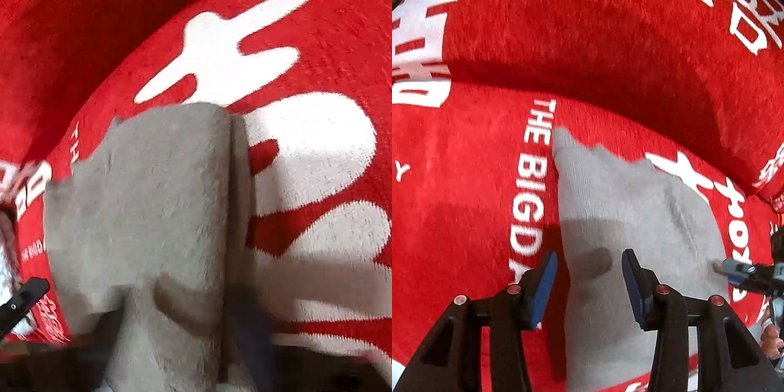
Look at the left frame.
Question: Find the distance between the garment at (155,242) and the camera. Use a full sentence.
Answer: Measured from the camera, the garment at (155,242) is 14.9 cm away.

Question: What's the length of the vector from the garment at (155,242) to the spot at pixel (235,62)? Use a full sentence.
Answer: The direct distance between the garment at (155,242) and the spot at pixel (235,62) works out to 13.7 cm.

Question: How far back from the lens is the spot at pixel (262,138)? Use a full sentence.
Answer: The image puts the spot at pixel (262,138) at a depth of 15.7 cm.

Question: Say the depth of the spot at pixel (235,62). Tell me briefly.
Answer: The depth of the spot at pixel (235,62) is 17.1 cm.

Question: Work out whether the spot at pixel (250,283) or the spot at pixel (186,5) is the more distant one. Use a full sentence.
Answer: Ranking the spot at pixel (250,283) and the spot at pixel (186,5) by depth, the farther comes out as the spot at pixel (186,5).

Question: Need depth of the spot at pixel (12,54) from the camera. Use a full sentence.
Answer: The spot at pixel (12,54) has a depth from the camera of 18.0 cm.

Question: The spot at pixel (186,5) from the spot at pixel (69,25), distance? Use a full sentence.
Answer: distance from the spot at pixel (186,5) to the spot at pixel (69,25) is roughly 10.6 cm

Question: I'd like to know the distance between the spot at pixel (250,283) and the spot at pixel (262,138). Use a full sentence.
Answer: The estimated distance from the spot at pixel (262,138) to the spot at pixel (250,283) is 9.4 cm.

